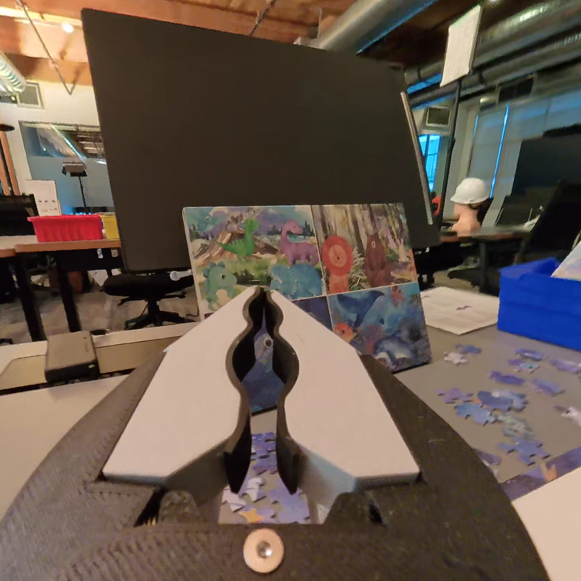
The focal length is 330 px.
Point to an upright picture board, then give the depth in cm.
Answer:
[367,253], 44.2 cm

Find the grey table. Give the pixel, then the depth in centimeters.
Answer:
(462, 441), 7.1 centimeters

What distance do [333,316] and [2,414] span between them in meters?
0.375

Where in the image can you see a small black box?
(72, 355)

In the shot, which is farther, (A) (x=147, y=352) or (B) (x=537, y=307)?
(B) (x=537, y=307)

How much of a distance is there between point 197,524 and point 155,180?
37.3 centimetres

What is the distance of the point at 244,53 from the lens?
0.444 meters

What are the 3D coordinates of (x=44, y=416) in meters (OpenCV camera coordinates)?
(-0.258, 0.132, 0.319)

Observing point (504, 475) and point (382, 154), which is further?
point (382, 154)

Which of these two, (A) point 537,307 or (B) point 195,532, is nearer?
(B) point 195,532

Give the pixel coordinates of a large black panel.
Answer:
(250, 132)

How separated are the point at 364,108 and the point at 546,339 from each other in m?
0.445

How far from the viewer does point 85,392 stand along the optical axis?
1.204 ft

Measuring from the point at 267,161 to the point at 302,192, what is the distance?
57 millimetres

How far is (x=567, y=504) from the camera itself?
0.781 ft

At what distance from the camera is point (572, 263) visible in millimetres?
651

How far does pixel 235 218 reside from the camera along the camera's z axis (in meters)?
0.364

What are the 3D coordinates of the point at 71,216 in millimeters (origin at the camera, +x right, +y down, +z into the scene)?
(-977, -321, 1457)

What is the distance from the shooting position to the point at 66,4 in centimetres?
419.4

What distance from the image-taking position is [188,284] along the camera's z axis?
2235 millimetres

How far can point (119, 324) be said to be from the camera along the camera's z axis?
2613mm

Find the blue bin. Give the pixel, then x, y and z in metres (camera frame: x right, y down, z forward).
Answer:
[560, 313], at (0.392, 0.038, 0.516)
